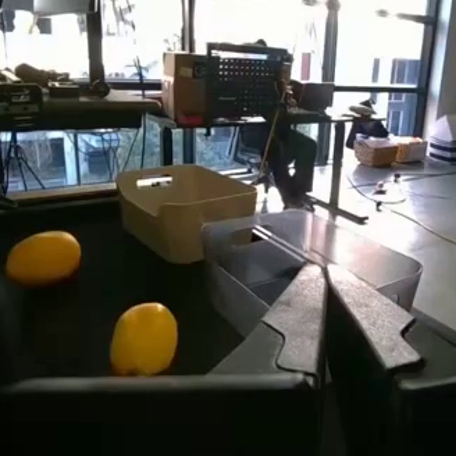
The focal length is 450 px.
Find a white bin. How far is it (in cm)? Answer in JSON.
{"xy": [253, 267], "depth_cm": 51.5}
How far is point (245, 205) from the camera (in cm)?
58.9
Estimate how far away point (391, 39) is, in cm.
436.9
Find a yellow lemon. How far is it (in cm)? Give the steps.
Position in the image: (145, 332)
Edge pixels: (113, 339), (177, 339)
Apparent size = 177 - 113 = 64 px
Physical size ≈ 4.9 cm
Depth = focal length · physical size / apparent size = 450 · 4.9 / 64 = 34.5 cm
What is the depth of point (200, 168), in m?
0.72
